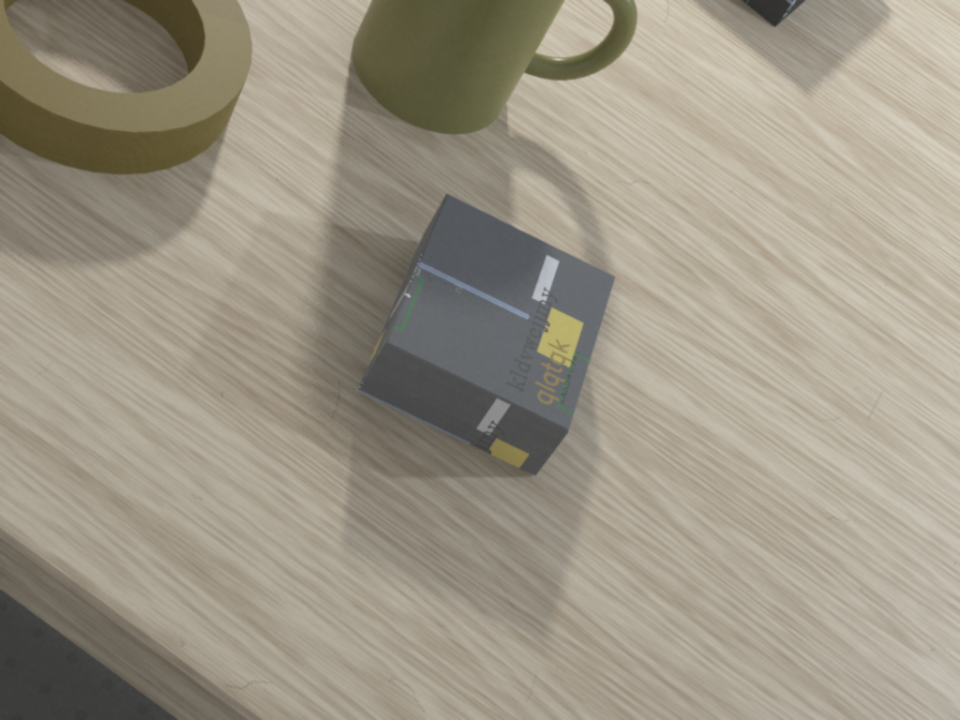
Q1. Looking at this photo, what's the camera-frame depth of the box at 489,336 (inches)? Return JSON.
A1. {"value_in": 26.6}

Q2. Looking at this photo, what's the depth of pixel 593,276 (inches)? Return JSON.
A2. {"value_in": 28.1}

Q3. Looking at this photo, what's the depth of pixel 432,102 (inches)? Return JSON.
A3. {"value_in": 29.9}

